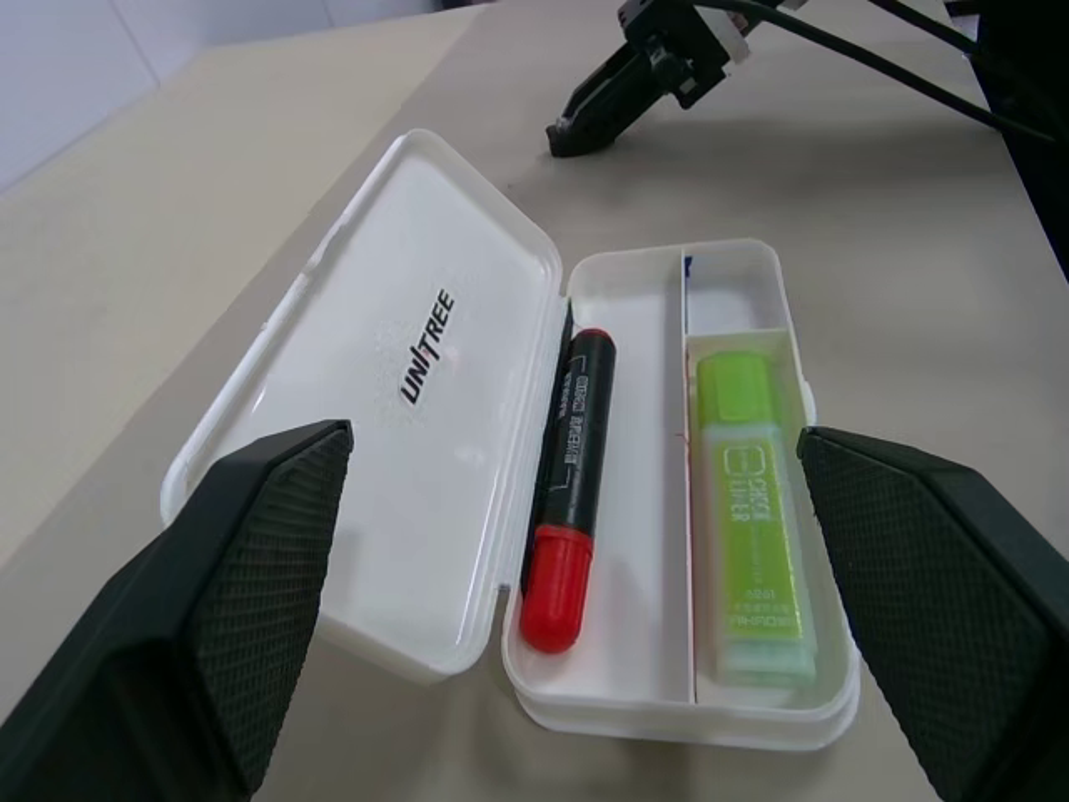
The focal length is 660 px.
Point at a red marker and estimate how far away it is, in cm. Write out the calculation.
Position in the image: (568, 502)
Endpoints: (536, 486), (599, 495)
Size in pixels = √((599 - 536)² + (495 - 486)²) = 64 px
Physical size ≈ 2.1 cm
Depth = focal length · physical size / size in pixels = 660 · 2.1 / 64 = 21.7 cm
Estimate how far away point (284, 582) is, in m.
0.07
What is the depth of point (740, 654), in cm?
17.2
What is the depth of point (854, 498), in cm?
8.6
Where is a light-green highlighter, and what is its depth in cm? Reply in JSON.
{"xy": [749, 518], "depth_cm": 19.8}
